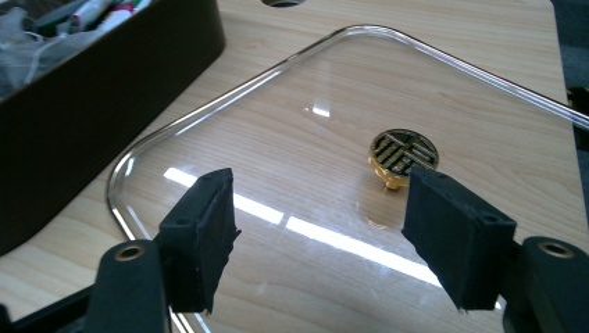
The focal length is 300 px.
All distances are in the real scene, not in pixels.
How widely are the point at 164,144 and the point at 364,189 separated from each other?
12.9 cm

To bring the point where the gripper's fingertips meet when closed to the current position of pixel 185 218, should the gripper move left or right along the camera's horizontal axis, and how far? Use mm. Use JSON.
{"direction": "left", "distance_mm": 33}

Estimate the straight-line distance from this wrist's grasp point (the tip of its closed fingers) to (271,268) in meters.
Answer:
0.056

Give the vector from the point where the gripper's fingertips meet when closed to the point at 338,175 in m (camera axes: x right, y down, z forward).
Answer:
(0.017, -0.001, 0.063)

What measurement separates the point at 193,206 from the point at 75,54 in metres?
0.130

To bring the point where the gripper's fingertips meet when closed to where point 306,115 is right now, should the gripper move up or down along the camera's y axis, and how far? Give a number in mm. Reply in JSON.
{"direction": "up", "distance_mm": 41}

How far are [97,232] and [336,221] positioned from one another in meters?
0.127

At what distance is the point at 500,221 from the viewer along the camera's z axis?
64 millimetres

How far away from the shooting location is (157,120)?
210 millimetres

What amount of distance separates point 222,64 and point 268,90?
2.11 inches

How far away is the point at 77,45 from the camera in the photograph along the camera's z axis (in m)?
0.166

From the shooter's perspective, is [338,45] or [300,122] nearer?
[300,122]

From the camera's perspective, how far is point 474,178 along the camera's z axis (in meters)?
0.170

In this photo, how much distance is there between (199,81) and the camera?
0.770ft

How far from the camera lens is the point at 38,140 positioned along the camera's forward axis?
0.474 feet

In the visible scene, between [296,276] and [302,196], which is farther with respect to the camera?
[302,196]

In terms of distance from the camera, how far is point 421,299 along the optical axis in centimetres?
13.2

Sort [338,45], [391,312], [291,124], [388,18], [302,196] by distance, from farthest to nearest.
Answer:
1. [388,18]
2. [338,45]
3. [291,124]
4. [302,196]
5. [391,312]

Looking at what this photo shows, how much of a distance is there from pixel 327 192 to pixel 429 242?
0.289 ft

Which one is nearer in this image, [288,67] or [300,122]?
[300,122]

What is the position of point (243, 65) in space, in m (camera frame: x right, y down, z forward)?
(-0.041, -0.082, 0.245)

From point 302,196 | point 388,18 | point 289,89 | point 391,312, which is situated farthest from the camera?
point 388,18

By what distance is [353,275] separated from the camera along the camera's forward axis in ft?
0.460

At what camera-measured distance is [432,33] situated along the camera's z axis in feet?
0.863

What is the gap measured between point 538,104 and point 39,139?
29.6 cm

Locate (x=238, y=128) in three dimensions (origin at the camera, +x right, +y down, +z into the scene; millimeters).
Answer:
(-37, -25, 202)

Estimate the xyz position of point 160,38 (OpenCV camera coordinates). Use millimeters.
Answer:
(-85, -81, 190)
